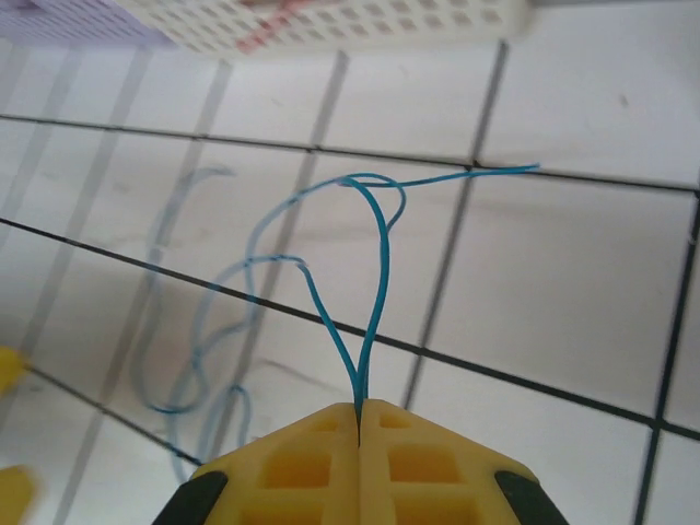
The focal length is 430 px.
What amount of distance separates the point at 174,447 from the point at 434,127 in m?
0.242

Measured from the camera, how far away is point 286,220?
266 mm

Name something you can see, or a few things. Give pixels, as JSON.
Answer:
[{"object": "blue cable", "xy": [376, 246]}]

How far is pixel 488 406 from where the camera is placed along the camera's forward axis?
0.645ft

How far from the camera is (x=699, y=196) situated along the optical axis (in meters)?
0.183

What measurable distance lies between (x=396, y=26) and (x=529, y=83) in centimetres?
8.0

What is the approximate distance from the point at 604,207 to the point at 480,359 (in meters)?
0.090

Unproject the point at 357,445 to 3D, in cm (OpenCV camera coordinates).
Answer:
(0.1, 3.0, 7.1)

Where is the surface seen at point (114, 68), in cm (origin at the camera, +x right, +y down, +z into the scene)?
(-20.8, -17.6, 37.8)

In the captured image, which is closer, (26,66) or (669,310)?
(669,310)

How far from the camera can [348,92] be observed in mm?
270

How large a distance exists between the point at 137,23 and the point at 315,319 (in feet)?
0.892

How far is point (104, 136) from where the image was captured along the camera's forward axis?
1.181 feet

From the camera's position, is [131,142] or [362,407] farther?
[131,142]

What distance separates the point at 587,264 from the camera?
19.4 cm

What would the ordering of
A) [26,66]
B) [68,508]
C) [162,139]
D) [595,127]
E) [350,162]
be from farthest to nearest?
[26,66], [162,139], [68,508], [350,162], [595,127]

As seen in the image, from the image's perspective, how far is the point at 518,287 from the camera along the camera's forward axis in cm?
20.4

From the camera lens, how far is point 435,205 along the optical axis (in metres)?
0.230
